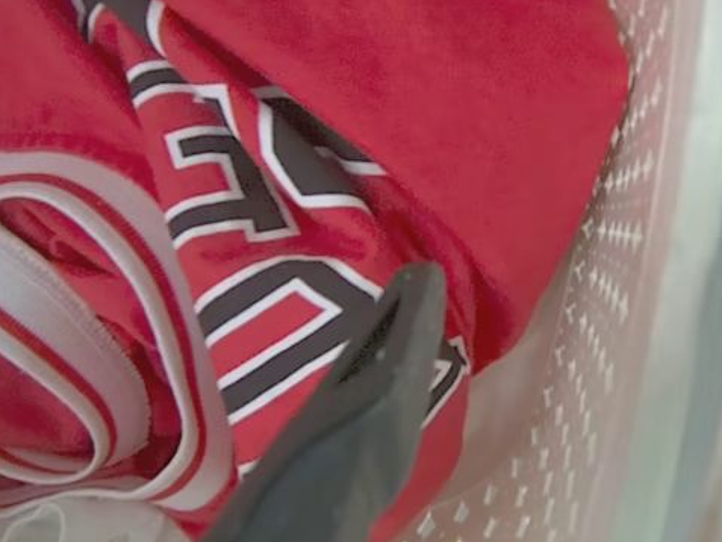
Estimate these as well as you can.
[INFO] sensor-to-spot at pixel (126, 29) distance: 20 cm.
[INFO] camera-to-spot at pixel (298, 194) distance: 19 cm.
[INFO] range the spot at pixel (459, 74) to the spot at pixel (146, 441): 14 cm.
